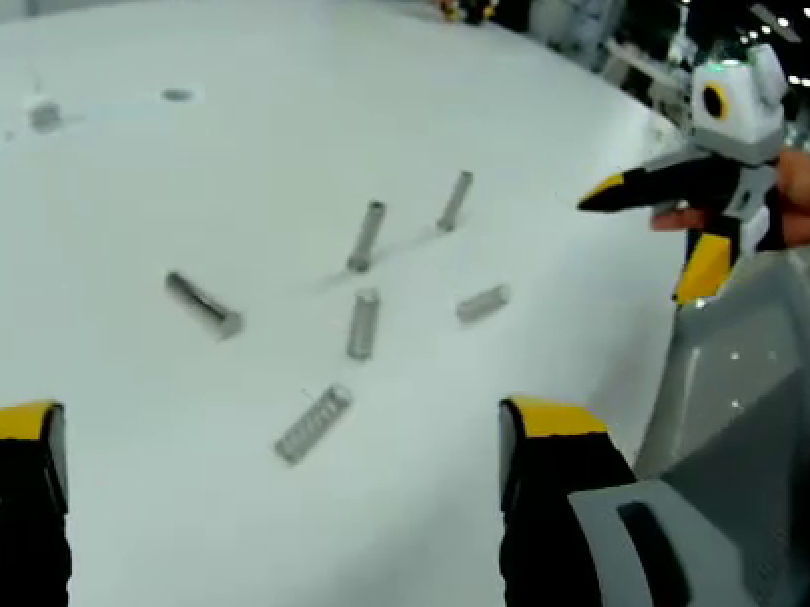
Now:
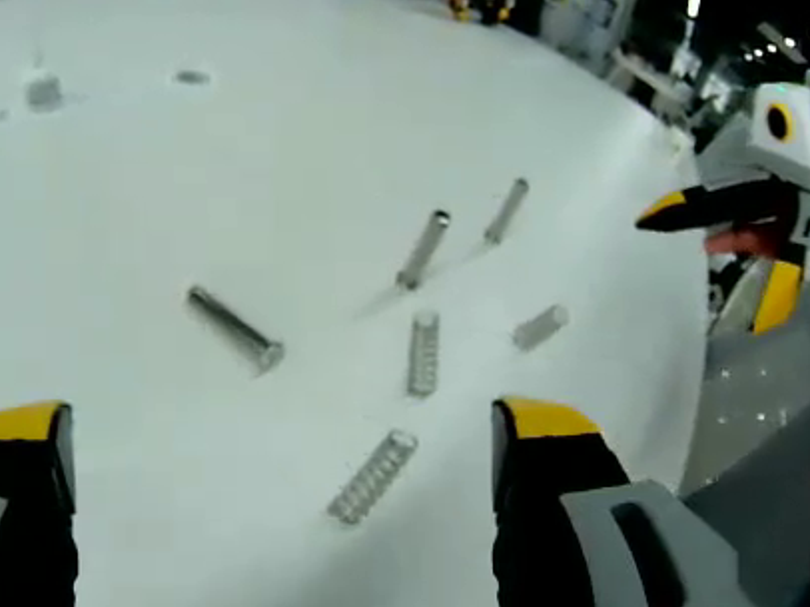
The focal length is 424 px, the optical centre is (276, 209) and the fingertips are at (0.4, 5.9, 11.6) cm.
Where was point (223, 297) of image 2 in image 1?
[194, 278]
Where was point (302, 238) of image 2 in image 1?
[265, 229]
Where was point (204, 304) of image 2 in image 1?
[180, 284]
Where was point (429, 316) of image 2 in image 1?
[371, 292]
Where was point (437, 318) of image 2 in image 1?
[378, 294]
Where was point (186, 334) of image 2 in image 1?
[162, 312]
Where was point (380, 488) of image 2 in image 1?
[318, 433]
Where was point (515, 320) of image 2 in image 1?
[459, 296]
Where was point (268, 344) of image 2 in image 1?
[227, 315]
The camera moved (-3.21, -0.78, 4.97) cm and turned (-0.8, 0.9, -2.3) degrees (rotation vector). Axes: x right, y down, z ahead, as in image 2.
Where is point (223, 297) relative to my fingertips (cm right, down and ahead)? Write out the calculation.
Same point in image 1: (194, 278)
Lens distortion: small
Corrected for the turn = (194, 278) rotated by (0.8, -0.9, 2.3) degrees = (185, 269)
Shift in x = 185 - 223 = -38 px
Pixels from centre = 185 - 276 = -91 px
Depth = (focal length * move right - pixels from centre * move ahead) / shift = (424 * (-3.21) - (-91) * 4.97) / (-38) = (-1361.04 - (-452.27)) / (-38) = -908.77 / (-38) = 23.9 cm
Right of the camera = (x - centre x) * depth / focal length = (223 - 276) * 23.9 / 424 = -3.0 cm
Down from the camera = (y - centre y) * depth / focal length = (297 - 209) * 23.9 / 424 = 5.0 cm
From the fingertips = (right, down, depth) - fingertips = (-3.0, 5.0, 23.9) - (0.4, 5.9, 11.6) = (-3.4, -0.9, 12.3) cm
Would the fingertips close on that exact spot? no
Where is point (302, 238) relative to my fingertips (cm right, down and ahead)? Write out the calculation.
Same point in image 1: (265, 229)
Lens distortion: small
Corrected for the turn = (265, 229) rotated by (0.8, -0.9, 2.3) degrees = (258, 222)
Shift in x = 258 - 302 = -44 px
Pixels from centre = 258 - 276 = -18 px
Depth = (focal length * move right - pixels from centre * move ahead) / shift = (424 * (-3.21) - (-18) * 4.97) / (-44) = (-1361.04 - (-89.46)) / (-44) = -1271.58 / (-44) = 28.9 cm
Right of the camera = (x - centre x) * depth / focal length = (302 - 276) * 28.9 / 424 = 1.8 cm
Down from the camera = (y - centre y) * depth / focal length = (238 - 209) * 28.9 / 424 = 2.0 cm
From the fingertips = (right, down, depth) - fingertips = (1.8, 2.0, 28.9) - (0.4, 5.9, 11.6) = (1.4, -3.9, 17.3) cm
Would the fingertips close on that exact spot? no
